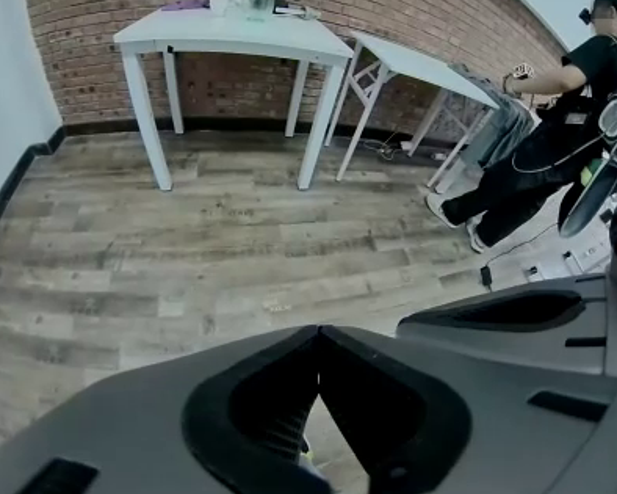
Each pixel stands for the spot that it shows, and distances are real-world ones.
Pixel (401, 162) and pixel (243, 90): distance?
~123.4 cm
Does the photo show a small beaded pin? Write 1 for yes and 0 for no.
0
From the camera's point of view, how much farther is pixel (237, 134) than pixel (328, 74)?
~66.5 cm
